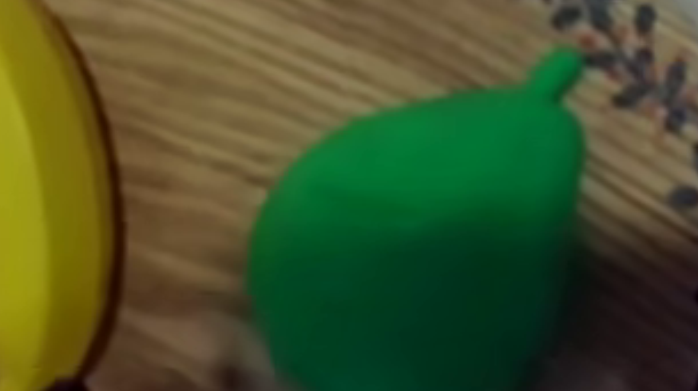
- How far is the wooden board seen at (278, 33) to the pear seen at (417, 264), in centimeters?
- 9.3 cm
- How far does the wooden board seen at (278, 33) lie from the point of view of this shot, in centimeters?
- 24.6 cm
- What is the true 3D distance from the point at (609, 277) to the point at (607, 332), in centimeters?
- 1.4 cm
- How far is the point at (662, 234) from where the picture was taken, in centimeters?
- 21.0 cm
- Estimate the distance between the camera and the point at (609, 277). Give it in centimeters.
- 21.5 cm
